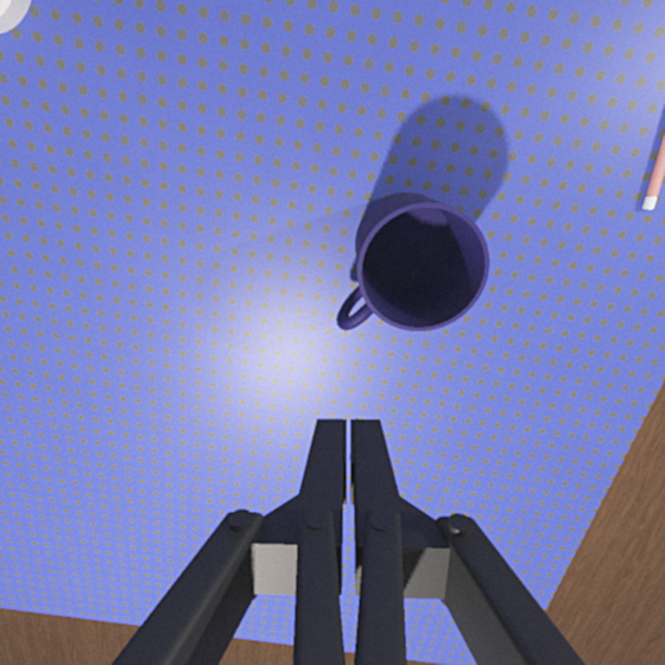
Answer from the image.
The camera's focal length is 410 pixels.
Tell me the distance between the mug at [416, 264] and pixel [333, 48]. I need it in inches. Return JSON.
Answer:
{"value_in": 7.2}
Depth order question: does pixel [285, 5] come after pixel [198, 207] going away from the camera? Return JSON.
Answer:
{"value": false}
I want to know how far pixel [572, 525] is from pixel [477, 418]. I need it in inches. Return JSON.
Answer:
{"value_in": 7.8}
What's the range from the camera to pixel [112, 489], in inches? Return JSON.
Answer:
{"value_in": 19.3}
